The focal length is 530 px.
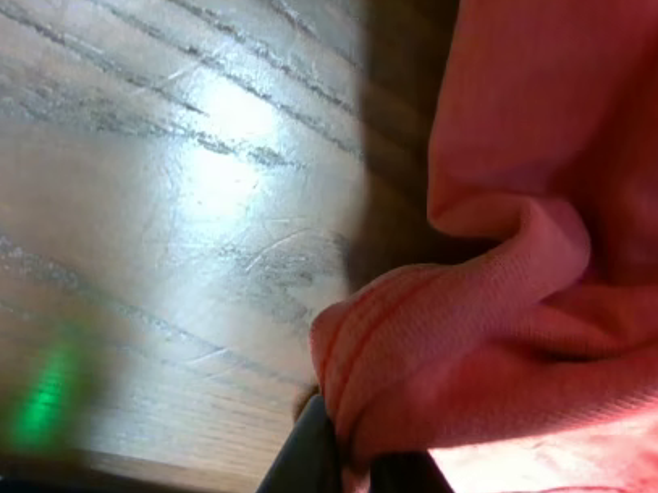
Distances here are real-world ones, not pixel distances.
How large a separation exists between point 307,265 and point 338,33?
0.059m

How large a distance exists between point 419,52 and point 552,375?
0.061m

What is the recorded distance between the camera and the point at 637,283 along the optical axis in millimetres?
101

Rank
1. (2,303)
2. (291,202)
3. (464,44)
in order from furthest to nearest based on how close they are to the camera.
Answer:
1. (2,303)
2. (291,202)
3. (464,44)

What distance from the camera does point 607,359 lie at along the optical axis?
93 millimetres

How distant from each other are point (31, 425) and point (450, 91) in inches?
7.14

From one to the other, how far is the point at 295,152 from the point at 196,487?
0.191 metres

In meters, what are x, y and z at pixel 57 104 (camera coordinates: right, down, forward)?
(-0.048, -0.025, 0.094)

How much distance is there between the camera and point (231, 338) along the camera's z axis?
15.1cm

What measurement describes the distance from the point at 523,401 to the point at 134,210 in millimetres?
85

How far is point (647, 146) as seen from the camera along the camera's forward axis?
0.090 meters

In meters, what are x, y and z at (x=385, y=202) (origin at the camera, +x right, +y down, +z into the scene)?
(0.012, -0.010, 0.114)

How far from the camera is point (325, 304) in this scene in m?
0.140

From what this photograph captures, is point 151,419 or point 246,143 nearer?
point 246,143

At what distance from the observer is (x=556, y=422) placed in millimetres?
89

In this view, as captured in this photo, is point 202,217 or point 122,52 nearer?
point 122,52

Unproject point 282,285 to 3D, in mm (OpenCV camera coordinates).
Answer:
(-12, 10, 134)

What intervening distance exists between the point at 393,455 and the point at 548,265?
0.046 m

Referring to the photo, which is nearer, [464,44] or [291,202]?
[464,44]

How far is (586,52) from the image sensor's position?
0.271 feet

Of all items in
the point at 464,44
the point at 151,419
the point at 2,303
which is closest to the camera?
the point at 464,44

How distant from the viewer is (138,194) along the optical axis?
110 mm

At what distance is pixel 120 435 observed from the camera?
0.640 ft
